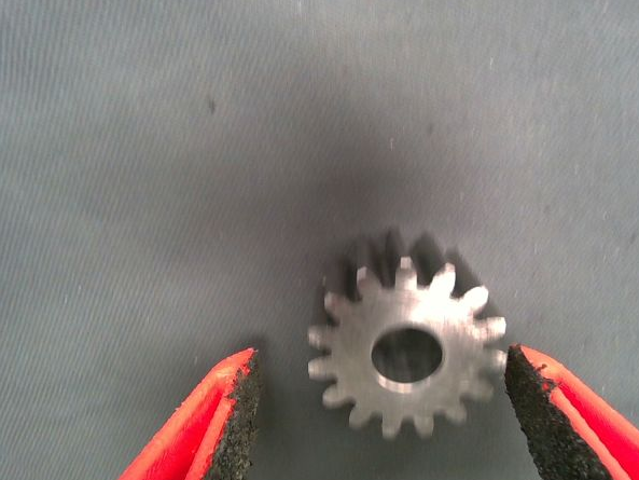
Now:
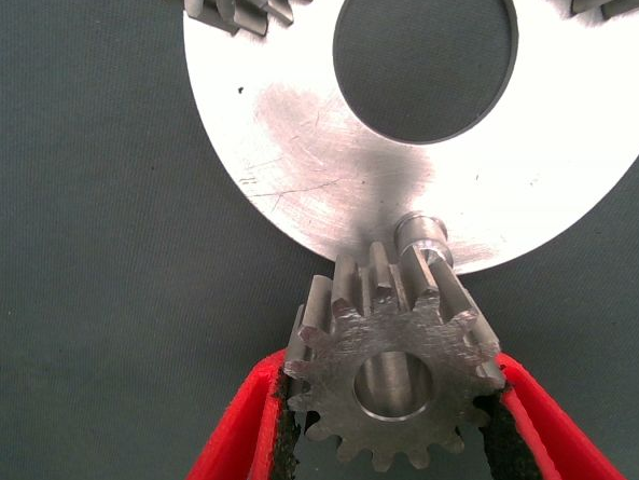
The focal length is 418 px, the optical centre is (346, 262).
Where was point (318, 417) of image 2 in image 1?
on the gripper
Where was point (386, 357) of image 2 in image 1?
moved
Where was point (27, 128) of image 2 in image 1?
out of view
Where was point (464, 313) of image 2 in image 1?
moved
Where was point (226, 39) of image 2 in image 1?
out of view
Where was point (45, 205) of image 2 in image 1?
out of view
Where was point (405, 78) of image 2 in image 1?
out of view
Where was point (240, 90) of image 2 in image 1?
out of view
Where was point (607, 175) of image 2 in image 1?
out of view
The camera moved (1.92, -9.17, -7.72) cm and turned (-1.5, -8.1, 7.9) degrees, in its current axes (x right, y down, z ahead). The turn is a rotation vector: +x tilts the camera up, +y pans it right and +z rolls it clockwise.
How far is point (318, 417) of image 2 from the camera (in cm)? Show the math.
In image 1: it moves with the camera, so can't triangulate
Depth ≈ 8.2 cm
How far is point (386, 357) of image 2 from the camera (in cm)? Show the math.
In image 1: it moved, so can't triangulate
Depth ≈ 8.5 cm
